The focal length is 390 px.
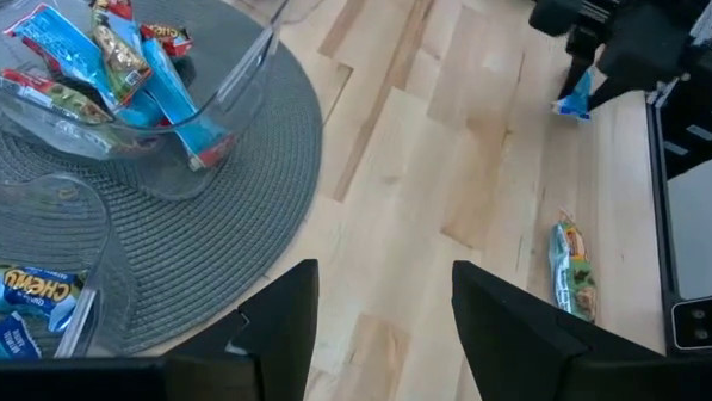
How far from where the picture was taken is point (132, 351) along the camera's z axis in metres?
0.24

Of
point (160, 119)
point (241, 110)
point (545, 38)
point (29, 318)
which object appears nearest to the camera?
point (29, 318)

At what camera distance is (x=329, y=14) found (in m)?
0.44

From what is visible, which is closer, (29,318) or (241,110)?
(29,318)

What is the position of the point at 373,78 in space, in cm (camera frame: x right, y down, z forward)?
(1.9, -12.8, 40.8)

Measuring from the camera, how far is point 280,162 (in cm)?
33.1

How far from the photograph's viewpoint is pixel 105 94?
281 millimetres

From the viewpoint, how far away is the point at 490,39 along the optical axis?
1.610 feet

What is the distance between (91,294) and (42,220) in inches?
5.04

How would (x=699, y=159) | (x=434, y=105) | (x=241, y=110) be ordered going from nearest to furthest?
(x=241, y=110)
(x=434, y=105)
(x=699, y=159)

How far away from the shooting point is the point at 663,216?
1.381 feet

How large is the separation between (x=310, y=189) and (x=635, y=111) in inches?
17.45

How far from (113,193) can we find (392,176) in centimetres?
22.7

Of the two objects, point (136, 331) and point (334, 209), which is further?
point (334, 209)

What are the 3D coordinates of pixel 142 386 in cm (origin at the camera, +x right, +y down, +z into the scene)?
(-1.9, 1.7, 3.4)

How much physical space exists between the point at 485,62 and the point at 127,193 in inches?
16.05

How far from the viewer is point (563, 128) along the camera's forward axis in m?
0.45

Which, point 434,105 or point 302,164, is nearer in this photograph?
point 302,164

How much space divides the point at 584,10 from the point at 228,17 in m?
0.36

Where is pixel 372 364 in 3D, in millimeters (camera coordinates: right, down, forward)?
(12, 118, 275)

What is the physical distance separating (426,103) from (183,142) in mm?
244

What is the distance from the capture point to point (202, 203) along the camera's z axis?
0.30m

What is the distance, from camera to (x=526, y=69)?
1.577ft
